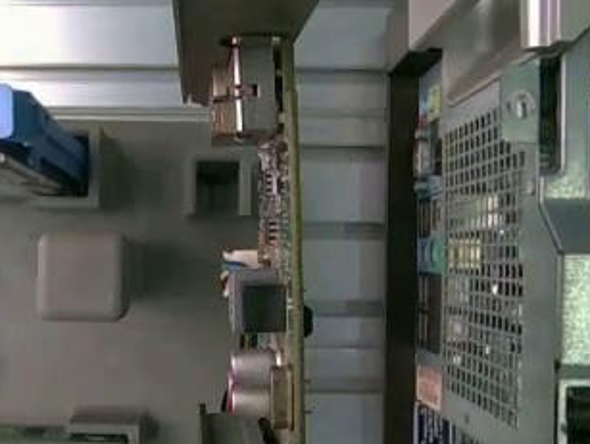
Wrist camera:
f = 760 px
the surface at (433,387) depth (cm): 34.9
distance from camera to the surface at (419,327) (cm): 37.1
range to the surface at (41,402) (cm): 36.8
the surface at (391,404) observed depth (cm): 37.7
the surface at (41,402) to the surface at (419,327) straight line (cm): 19.2
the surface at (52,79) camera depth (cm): 38.4
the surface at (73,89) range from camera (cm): 38.4
